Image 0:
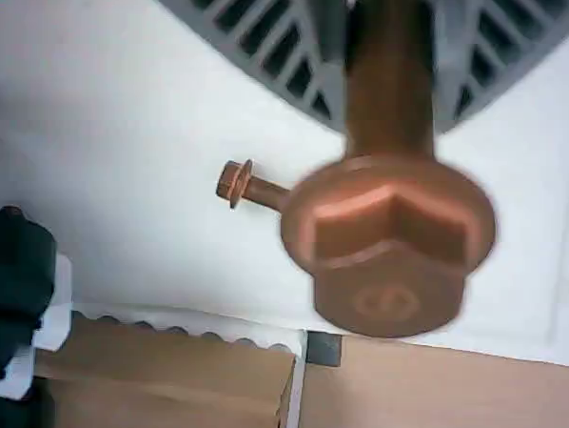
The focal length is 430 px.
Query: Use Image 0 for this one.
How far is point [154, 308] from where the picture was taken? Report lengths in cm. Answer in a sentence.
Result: The depth of point [154, 308] is 31.6 centimeters.
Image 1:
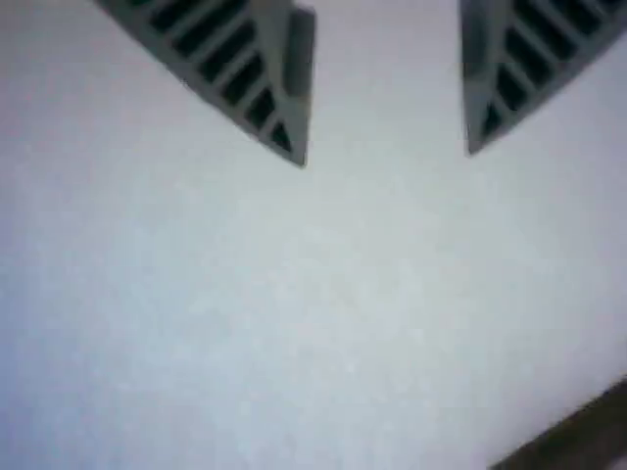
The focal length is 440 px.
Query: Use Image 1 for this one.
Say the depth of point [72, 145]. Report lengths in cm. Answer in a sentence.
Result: By my estimate, point [72, 145] is 16.5 centimeters from the camera.
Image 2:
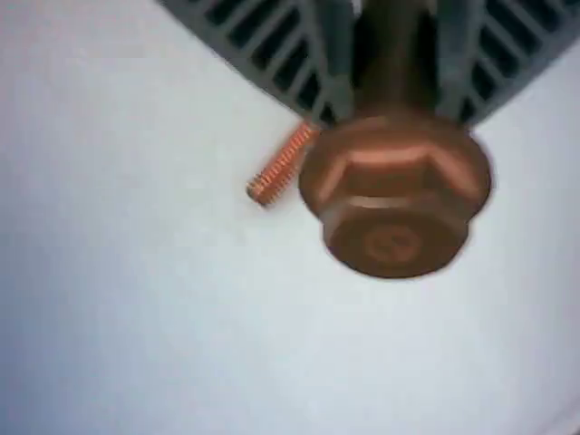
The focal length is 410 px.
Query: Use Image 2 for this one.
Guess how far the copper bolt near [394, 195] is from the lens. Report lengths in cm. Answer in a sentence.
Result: In camera coordinates, the copper bolt near [394, 195] has a depth of 6.0 centimeters.
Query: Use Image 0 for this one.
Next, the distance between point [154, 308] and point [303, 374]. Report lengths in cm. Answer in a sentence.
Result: The distance of point [154, 308] from point [303, 374] is about 11.8 centimeters.
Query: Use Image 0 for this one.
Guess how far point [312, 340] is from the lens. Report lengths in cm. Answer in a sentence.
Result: From the lens, point [312, 340] is about 32.4 centimeters away.
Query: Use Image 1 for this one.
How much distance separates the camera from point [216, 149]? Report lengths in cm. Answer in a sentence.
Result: The z-distance from the camera to point [216, 149] is 16.8 centimeters.
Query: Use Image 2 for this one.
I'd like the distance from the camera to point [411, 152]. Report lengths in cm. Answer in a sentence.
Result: The camera's distance to point [411, 152] comes out to 5.9 centimeters.
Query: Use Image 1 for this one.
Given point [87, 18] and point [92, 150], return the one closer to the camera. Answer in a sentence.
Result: Comparing how far point [87, 18] and point [92, 150] are from the camera, the nearer is point [87, 18].
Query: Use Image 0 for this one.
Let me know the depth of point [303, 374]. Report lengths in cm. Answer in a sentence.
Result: The camera is separated from point [303, 374] by 31.6 centimeters.
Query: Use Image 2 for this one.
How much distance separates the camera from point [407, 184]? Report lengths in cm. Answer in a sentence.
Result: Relative to the camera, point [407, 184] sits at a depth of 6.0 centimeters.
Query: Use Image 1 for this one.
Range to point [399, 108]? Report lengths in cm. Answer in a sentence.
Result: Point [399, 108] lies at roughly 16.0 centimeters from the camera.
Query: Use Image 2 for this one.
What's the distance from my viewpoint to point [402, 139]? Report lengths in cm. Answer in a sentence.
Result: Seen from the camera, point [402, 139] lies at a depth of 5.8 centimeters.
